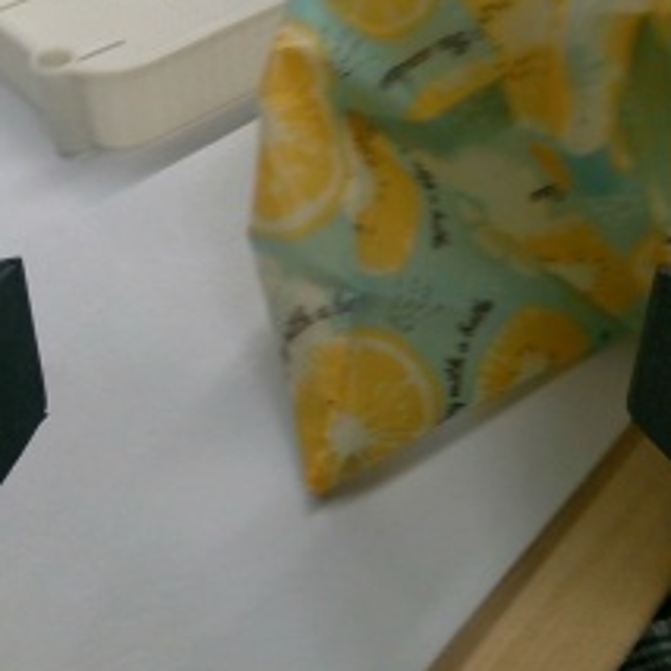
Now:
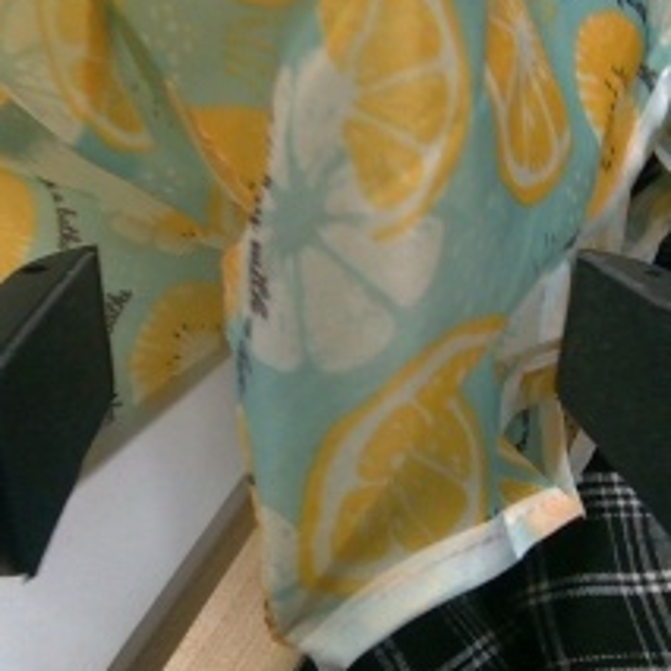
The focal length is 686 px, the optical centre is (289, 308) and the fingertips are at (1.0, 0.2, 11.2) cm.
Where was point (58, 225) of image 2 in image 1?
[432, 225]
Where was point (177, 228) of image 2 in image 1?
[543, 251]
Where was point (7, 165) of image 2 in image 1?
[402, 160]
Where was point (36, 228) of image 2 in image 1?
[416, 224]
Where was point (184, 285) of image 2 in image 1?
[534, 306]
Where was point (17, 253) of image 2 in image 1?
[405, 243]
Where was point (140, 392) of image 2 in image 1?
[477, 398]
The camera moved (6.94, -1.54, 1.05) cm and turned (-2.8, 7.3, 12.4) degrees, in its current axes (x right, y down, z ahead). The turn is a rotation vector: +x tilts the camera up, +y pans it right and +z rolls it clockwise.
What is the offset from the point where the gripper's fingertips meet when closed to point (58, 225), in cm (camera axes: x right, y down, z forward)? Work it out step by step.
In image 1: (432, 225)
Lens distortion: small
With the camera's turn undone = (432, 225) rotated by (2.8, -7.3, -12.4) degrees = (320, 173)
Disparity in x = 320 - 58 = 262 px
Pixels from centre = 320 - 289 = 31 px
Depth = (focal length * move right - pixels from centre * move ahead) / disparity = (686 * 6.94 - 31 * 1.05) / 262 = (4760.84 - 32.55) / 262 = 4728.29 / 262 = 18.0 cm
Right of the camera = (x - centre x) * depth / focal length = (58 - 289) * 18.0 / 686 = -6.1 cm
Down from the camera = (y - centre y) * depth / focal length = (225 - 308) * 18.0 / 686 = -2.2 cm
Offset = (right, down, depth) - fingertips = (-6.1, -2.2, 18.0) - (1.0, 0.2, 11.2) = (-7.1, -2.4, 6.8) cm
Between the fingers? no
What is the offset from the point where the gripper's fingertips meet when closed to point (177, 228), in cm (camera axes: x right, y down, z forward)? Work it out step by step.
In image 1: (543, 251)
Lens distortion: small
With the camera's turn undone = (543, 251) rotated by (2.8, -7.3, -12.4) degrees = (429, 177)
Disparity in x = 429 - 177 = 252 px
Pixels from centre = 429 - 289 = 140 px
Depth = (focal length * move right - pixels from centre * move ahead) / disparity = (686 * 6.94 - 140 * 1.05) / 252 = (4760.84 - 147) / 252 = 4613.84 / 252 = 18.3 cm
Right of the camera = (x - centre x) * depth / focal length = (177 - 289) * 18.3 / 686 = -3.0 cm
Down from the camera = (y - centre y) * depth / focal length = (228 - 308) * 18.3 / 686 = -2.1 cm
Offset = (right, down, depth) - fingertips = (-3.0, -2.1, 18.3) - (1.0, 0.2, 11.2) = (-4.0, -2.3, 7.1) cm
Between the fingers? no
